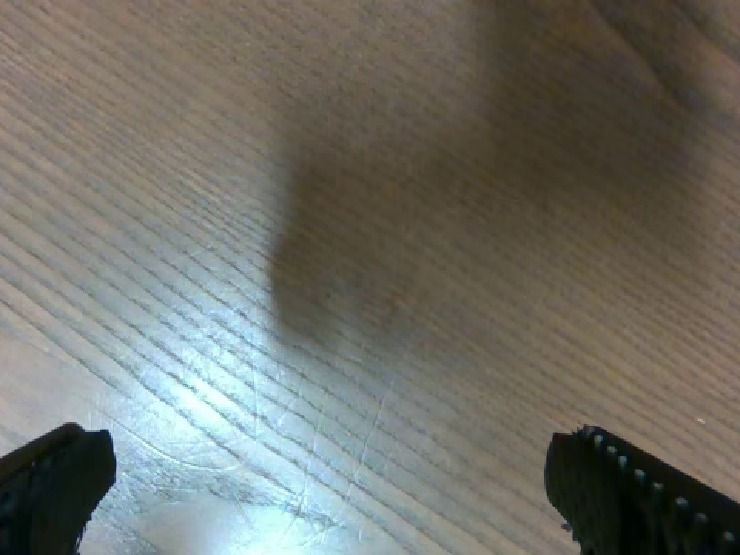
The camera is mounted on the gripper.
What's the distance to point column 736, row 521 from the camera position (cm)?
6.6 cm
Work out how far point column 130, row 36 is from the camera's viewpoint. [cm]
15.9 cm
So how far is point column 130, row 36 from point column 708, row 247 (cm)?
20.4 cm
